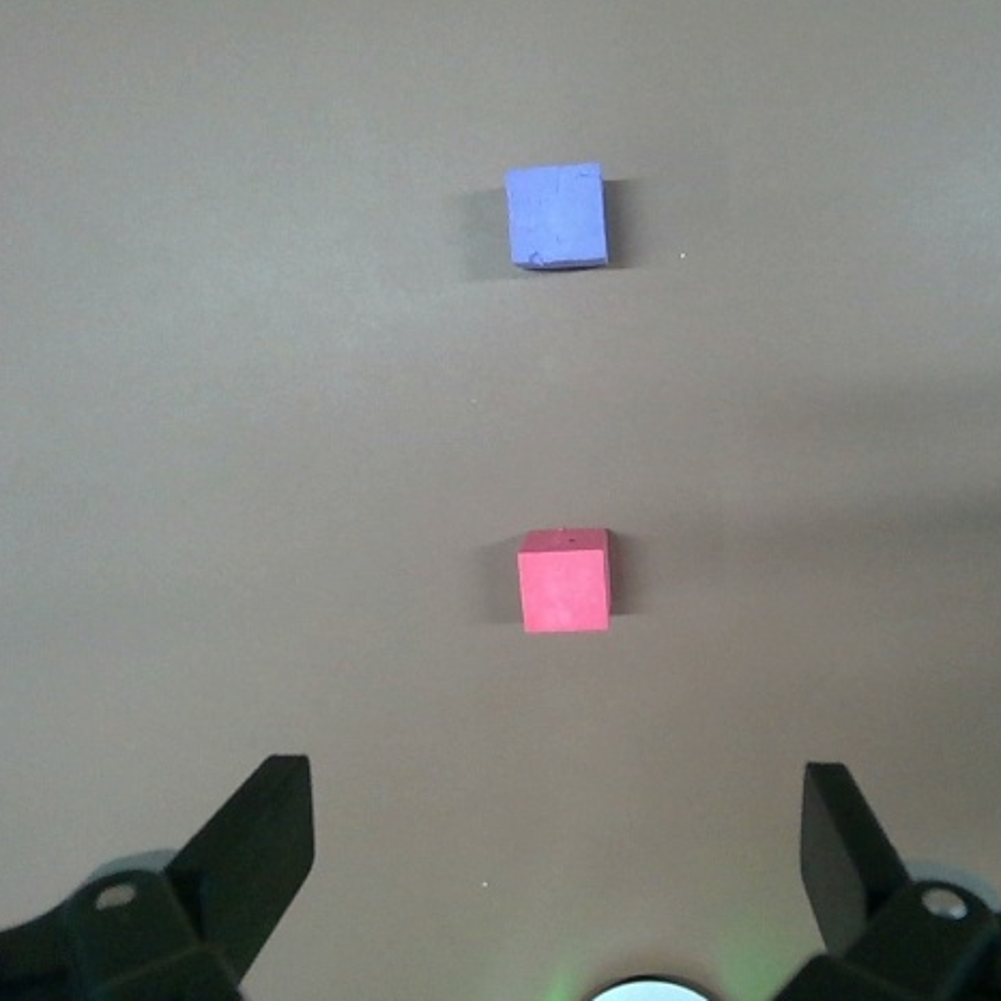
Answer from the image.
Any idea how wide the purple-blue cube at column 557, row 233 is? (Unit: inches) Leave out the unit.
2.3

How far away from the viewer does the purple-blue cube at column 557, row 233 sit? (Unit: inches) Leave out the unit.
21.1

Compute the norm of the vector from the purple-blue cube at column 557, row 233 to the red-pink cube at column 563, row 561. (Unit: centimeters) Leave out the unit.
21.9

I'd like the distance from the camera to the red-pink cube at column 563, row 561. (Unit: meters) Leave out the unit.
0.578

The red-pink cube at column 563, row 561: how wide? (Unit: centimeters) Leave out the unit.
6.1

